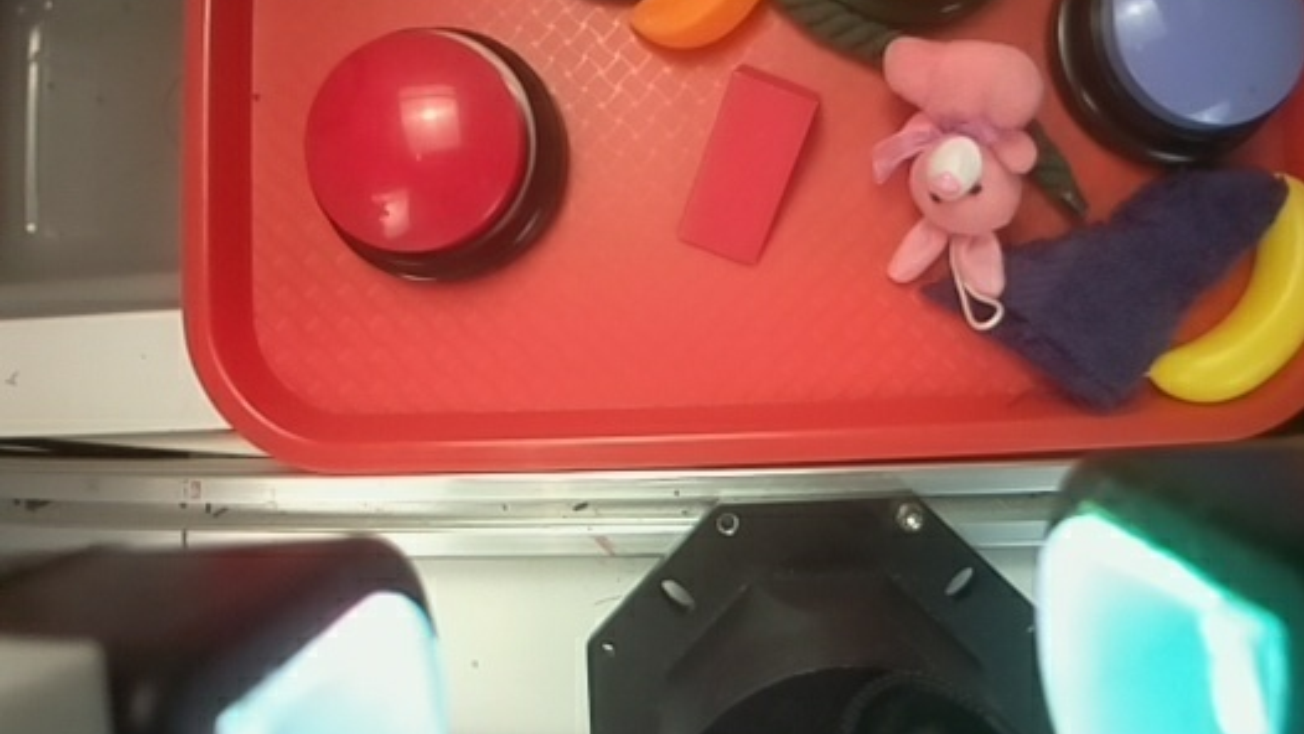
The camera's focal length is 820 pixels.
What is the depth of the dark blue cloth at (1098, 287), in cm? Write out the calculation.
Real span ~ 8.9 cm
Opposite edges: (1032, 369), (1193, 171)
Apparent span = sqrt((1193 - 1032)**2 + (369 - 171)**2) = 255 px
Depth = focal length * real span / apparent span = 820 * 8.9 / 255 = 28.6 cm
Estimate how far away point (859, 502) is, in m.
0.266
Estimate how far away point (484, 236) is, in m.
0.265
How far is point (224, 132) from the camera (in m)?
0.281
